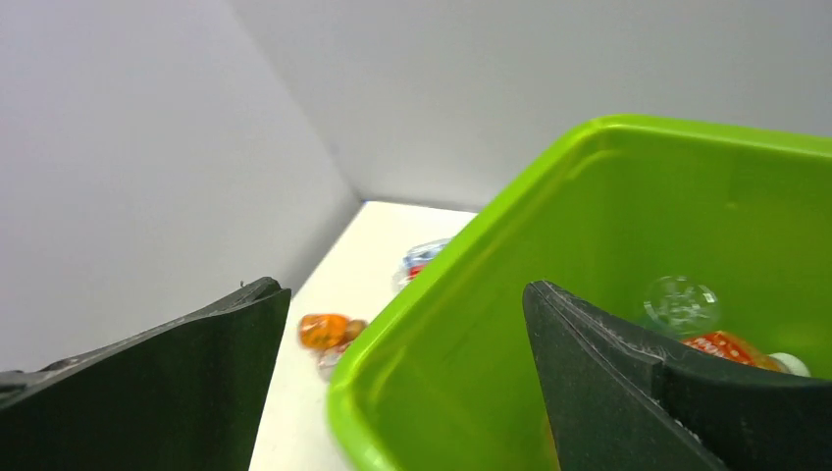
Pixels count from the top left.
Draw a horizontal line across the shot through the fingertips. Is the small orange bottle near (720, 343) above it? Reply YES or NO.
NO.
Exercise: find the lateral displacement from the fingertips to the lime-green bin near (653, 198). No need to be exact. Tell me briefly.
19 cm to the right or so.
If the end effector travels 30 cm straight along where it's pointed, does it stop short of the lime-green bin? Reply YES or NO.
NO
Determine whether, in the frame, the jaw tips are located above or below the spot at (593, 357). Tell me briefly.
The jaw tips appear above the spot at (593, 357) in the frame.
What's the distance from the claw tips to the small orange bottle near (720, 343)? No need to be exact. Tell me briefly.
Approximately 27 cm.
